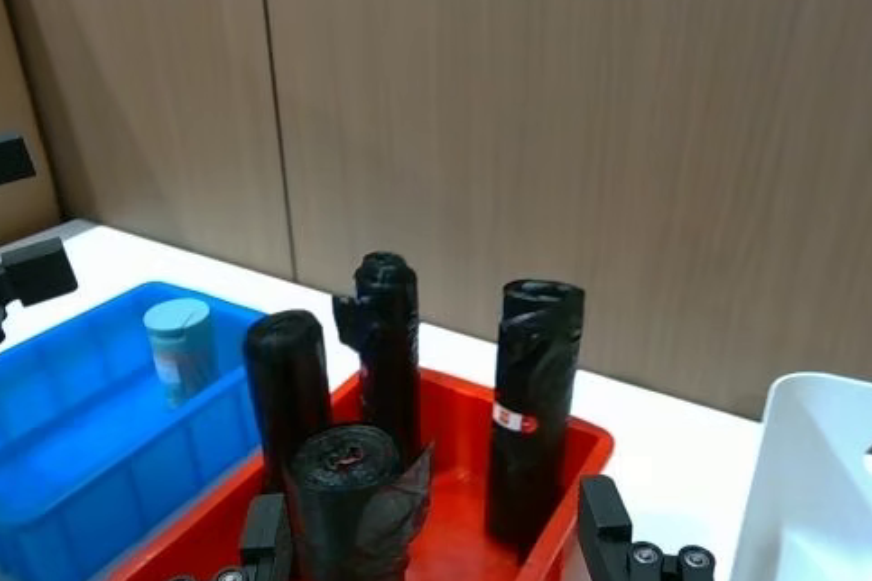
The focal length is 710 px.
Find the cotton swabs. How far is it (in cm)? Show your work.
Position in the image: (177, 350)
Endpoints: (154, 357), (214, 341)
Size in pixels = sqrt((214 - 154)**2 + (357 - 341)**2) = 62 px
True size ~ 4.4 cm
Distance from the camera = focal length * true size / size in pixels = 710 * 4.4 / 62 = 50.4 cm
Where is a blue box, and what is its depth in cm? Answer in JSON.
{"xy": [2, 466], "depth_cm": 50.8}
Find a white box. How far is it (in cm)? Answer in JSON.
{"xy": [834, 473], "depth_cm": 41.1}
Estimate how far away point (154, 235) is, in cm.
86.3
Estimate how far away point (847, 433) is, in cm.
39.9
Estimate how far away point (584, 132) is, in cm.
53.0
